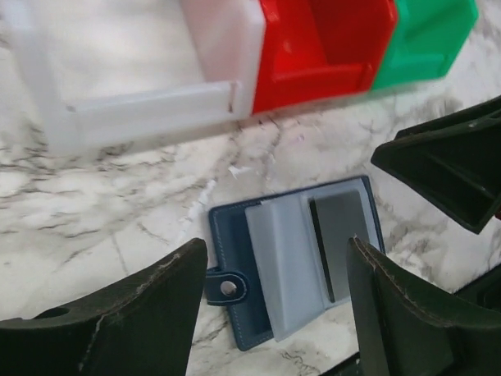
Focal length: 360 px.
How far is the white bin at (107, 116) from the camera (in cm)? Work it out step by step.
Actual size ≈ 12.0 cm
Opposite edges: (22, 77), (257, 77)
Apparent size = 257 - 22 = 235 px
Depth = focal length · actual size / apparent size = 360 · 12.0 / 235 = 18.4 cm
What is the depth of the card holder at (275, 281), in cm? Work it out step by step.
Actual size ≈ 10.0 cm
Opposite edges: (278, 194), (306, 323)
Apparent size = √((306 - 278)² + (323 - 194)²) = 132 px
Depth = focal length · actual size / apparent size = 360 · 10.0 / 132 = 27.3 cm
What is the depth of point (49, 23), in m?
0.210
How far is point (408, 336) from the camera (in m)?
0.075
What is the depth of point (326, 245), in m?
0.292
